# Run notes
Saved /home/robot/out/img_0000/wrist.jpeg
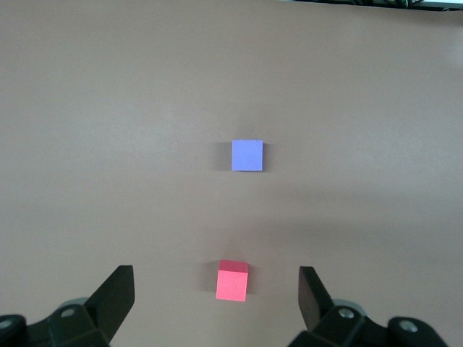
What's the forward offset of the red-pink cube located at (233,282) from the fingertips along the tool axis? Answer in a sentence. Counting only the direction the gripper points, the red-pink cube located at (233,282) is ahead of the jaw tips by 391 mm.
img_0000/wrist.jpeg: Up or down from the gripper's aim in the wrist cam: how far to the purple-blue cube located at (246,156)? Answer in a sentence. The up/down move of the end effector in its own frame that lines it up with the purple-blue cube located at (246,156) is 67 mm up.
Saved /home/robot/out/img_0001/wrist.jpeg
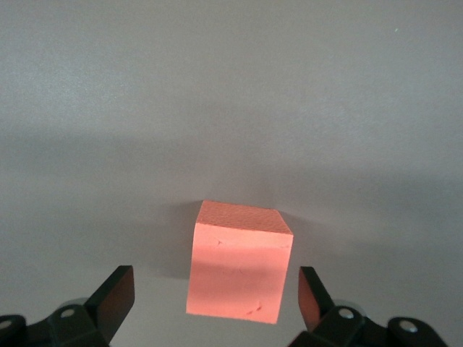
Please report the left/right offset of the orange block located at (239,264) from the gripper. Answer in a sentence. Compared with the fingertips, the orange block located at (239,264) sits off to the side by 13 mm right.
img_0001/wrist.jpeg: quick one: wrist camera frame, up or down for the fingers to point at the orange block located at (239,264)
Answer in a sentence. In the wrist camera image, pointing straight at the orange block located at (239,264) requires the gripper to move up.
